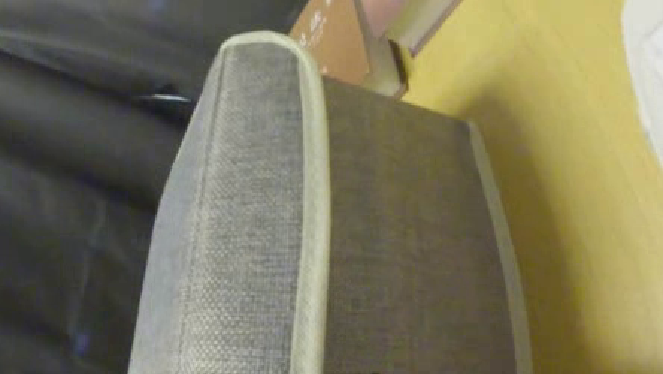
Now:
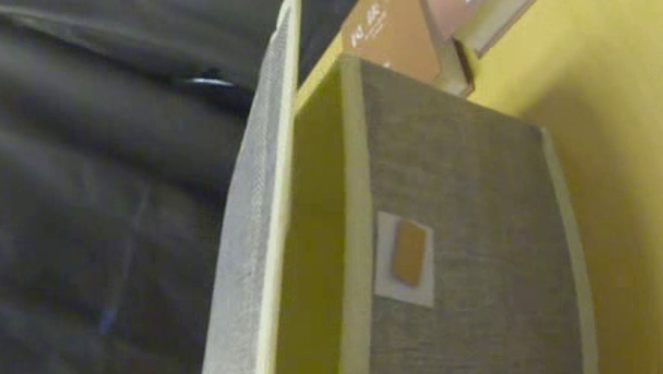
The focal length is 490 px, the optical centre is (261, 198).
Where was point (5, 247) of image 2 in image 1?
out of view
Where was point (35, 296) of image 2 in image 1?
out of view
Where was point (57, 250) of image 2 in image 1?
[14, 266]
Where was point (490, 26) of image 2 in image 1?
[422, 23]
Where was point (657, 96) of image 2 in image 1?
[590, 79]
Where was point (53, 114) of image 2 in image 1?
[11, 131]
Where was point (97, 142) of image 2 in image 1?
[54, 159]
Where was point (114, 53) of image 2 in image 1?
[71, 69]
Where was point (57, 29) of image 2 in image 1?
[16, 46]
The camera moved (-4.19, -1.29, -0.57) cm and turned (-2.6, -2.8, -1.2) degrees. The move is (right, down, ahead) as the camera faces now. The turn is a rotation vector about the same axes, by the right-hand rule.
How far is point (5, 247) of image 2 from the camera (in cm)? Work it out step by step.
Same point in image 1: out of view, so can't triangulate
Depth by eye: about 83.4 cm
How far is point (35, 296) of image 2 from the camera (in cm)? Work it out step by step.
Same point in image 1: out of view, so can't triangulate
Depth by eye: about 81.4 cm
